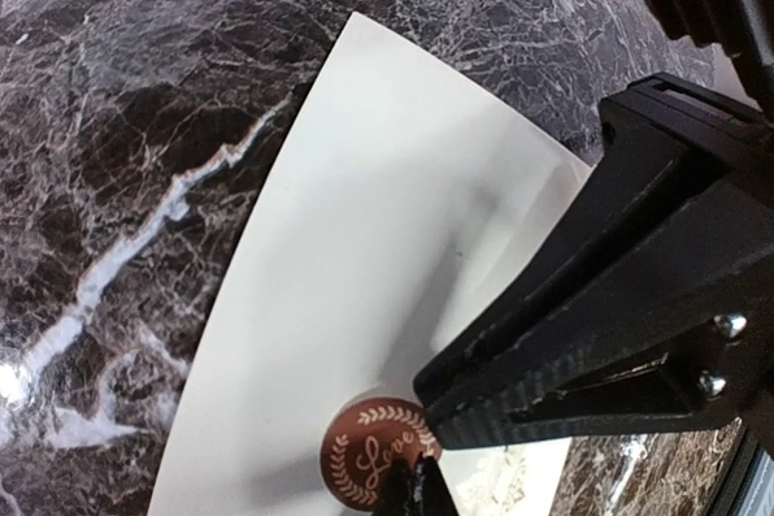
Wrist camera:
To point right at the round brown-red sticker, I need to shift 0.7 centimetres left and 0.9 centimetres up.
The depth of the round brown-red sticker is 9.5 centimetres.
